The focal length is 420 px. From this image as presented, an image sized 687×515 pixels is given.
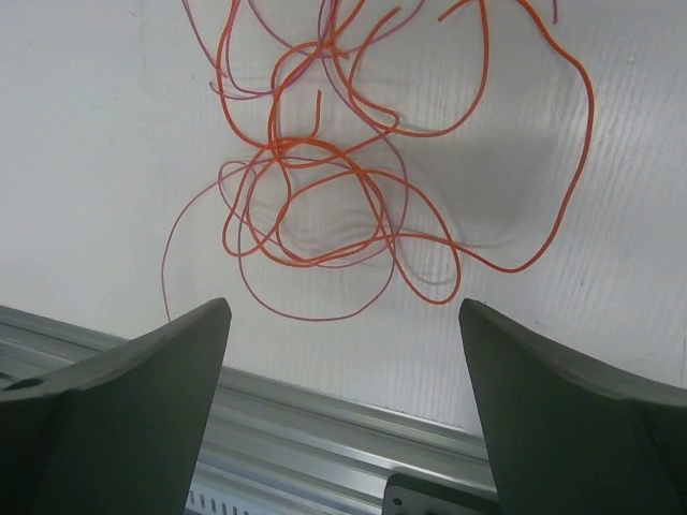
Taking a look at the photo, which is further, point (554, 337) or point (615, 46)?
point (554, 337)

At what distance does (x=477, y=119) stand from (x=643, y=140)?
2.73 inches

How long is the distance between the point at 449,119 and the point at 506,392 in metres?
0.137

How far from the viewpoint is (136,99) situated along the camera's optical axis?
0.821 ft

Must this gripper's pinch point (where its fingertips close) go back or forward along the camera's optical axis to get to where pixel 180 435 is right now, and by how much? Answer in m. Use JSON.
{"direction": "back", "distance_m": 0.041}

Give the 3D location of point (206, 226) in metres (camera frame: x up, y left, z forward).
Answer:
(0.023, 0.088, 0.266)

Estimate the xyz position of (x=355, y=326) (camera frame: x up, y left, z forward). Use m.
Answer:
(-0.039, -0.007, 0.255)

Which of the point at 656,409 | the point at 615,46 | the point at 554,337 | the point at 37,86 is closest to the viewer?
the point at 656,409

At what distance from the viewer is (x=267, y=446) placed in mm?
317

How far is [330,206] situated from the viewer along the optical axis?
0.233 m

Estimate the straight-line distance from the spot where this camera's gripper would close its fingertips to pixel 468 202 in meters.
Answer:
0.099

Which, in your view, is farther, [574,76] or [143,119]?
[143,119]

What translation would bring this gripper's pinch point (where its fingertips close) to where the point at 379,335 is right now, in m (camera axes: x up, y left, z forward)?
(-0.026, -0.022, 0.103)

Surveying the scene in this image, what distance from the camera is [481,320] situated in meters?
0.125

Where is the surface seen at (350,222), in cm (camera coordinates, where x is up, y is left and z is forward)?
(2.2, -0.3, 23.3)

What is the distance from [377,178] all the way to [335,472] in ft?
0.704

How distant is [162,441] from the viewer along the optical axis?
9.8cm

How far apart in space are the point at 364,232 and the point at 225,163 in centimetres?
9.2

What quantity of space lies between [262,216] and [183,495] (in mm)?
166

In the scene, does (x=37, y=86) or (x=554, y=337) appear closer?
(x=554, y=337)

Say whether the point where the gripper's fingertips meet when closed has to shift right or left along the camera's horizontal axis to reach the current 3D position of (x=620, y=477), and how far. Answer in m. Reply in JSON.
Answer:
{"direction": "right", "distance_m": 0.044}

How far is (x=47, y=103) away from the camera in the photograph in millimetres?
274

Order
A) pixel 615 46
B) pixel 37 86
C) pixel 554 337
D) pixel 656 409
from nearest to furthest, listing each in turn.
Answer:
pixel 656 409
pixel 615 46
pixel 554 337
pixel 37 86

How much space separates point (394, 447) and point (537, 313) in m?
0.135

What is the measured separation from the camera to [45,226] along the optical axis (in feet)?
1.032

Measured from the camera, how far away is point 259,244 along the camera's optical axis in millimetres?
257

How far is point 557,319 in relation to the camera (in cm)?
21.4
